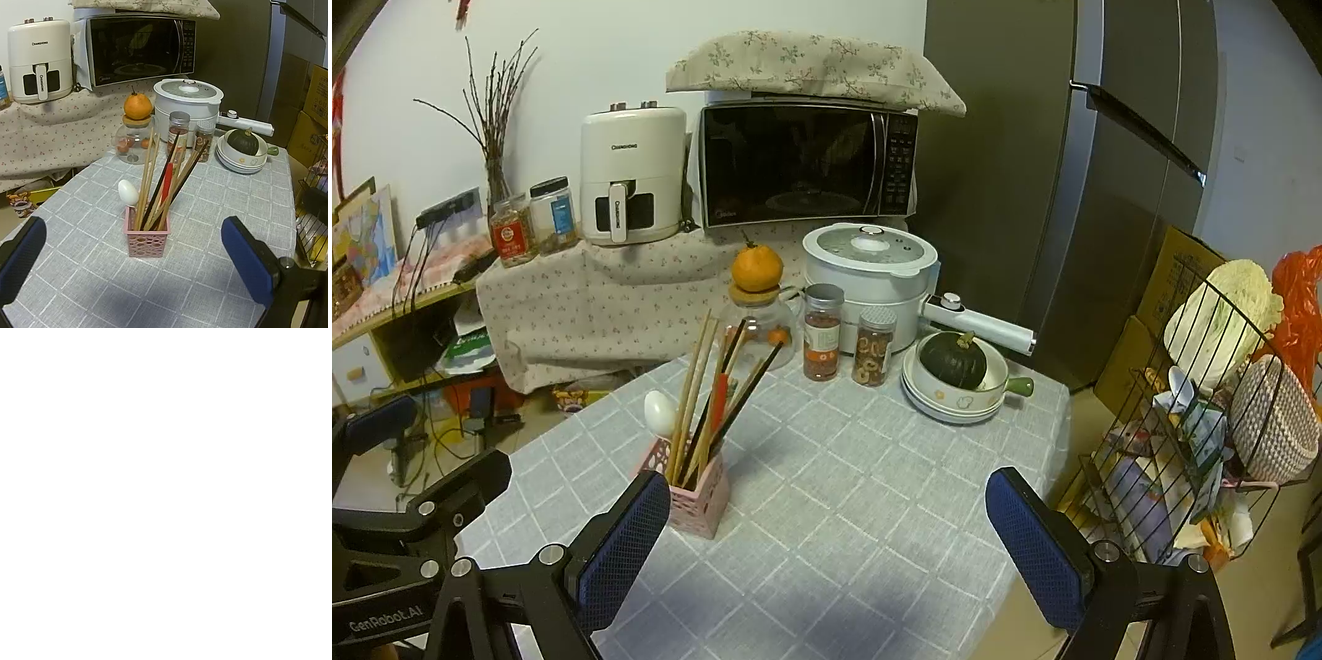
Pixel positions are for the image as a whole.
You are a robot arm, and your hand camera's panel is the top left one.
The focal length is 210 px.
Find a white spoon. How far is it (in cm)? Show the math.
Position in the image: (128, 192)
Edges: (119, 181), (136, 203)
Span in the image = sqrt((136 - 119)**2 + (203 - 181)**2) = 28 px
Real span ~ 4.9 cm
Distance from the camera = focal length * real span / span in the image = 210 * 4.9 / 28 = 36.8 cm
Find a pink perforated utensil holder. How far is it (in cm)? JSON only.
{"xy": [148, 238], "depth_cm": 34.0}
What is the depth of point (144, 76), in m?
0.734
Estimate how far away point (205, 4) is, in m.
0.614
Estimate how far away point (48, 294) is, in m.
0.310
